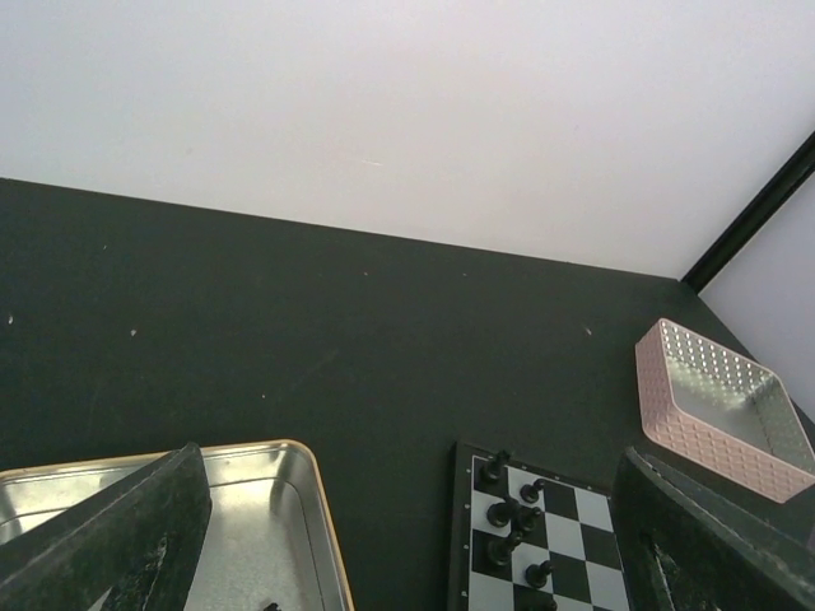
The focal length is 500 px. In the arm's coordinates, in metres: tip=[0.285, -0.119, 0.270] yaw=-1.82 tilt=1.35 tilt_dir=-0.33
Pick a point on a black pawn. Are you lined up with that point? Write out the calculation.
Black pawn: pixel (530, 490)
Going straight down, the gripper lands: below the image
Error right in the image ≈ 0.184 m
Error up in the image ≈ 0.166 m
Image right, in the arm's axes = (cos(yaw), sin(yaw)) = (cos(-1.82), sin(-1.82)) = (-0.247, -0.969)
Image up, in the arm's axes = (-sin(yaw), cos(yaw)) = (0.969, -0.247)
Move = error right * image right + error up * image up = 0.184 * (-0.247, -0.969) + 0.166 * (0.969, -0.247) = (0.115, -0.219) m
Target = tip + move = (0.285, -0.119) + (0.115, -0.219) = (0.400, -0.338) m
Length of the move = sqrt(0.115^2 + (-0.219)^2) = 0.247 m
Lined up (within 0.02 m)? 0.247 >= 0.02, so no
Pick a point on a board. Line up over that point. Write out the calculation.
Board: pixel (573, 535)
Going straight down, the gripper lands: below the image
Error right in the image ≈ 0.222 m
Error up in the image ≈ 0.141 m
Image right, in the arm's axes = (cos(yaw), sin(yaw)) = (cos(-1.82), sin(-1.82)) = (-0.247, -0.969)
Image up, in the arm's axes = (-sin(yaw), cos(yaw)) = (0.969, -0.247)
Move = error right * image right + error up * image up = 0.222 * (-0.247, -0.969) + 0.141 * (0.969, -0.247) = (0.082, -0.250) m
Target = tip + move = (0.285, -0.119) + (0.082, -0.250) = (0.367, -0.369) m
Length of the move = sqrt(0.082^2 + (-0.250)^2) = 0.263 m
Already lined up (within 0.02 m)? 0.263 >= 0.02, so no
